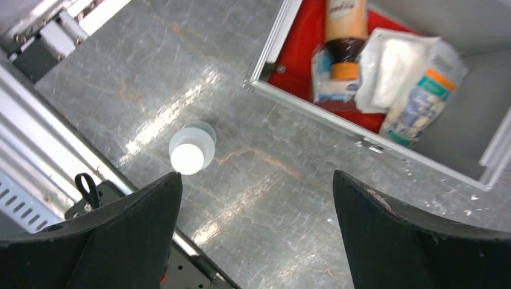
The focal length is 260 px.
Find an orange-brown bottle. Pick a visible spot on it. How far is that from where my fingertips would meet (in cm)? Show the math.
Where the fingertips would meet: at (256, 177), depth ≈ 14.9 cm
Orange-brown bottle: at (346, 11), depth ≈ 26.1 cm
Forward = object depth − fingertip depth = 26.1 − 14.9 = 11.2 cm
Right of the fingertips ≈ 9.0 cm
Down from the fingertips ≈ -15.3 cm
Distance = √(forward² + right² + down²) = √(11.2² + 9.0² + (-15.3)²) = 21.0 cm
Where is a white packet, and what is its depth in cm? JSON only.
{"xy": [417, 106], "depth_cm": 29.1}
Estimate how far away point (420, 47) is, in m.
0.285
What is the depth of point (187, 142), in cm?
22.9
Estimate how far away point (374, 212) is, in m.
0.094
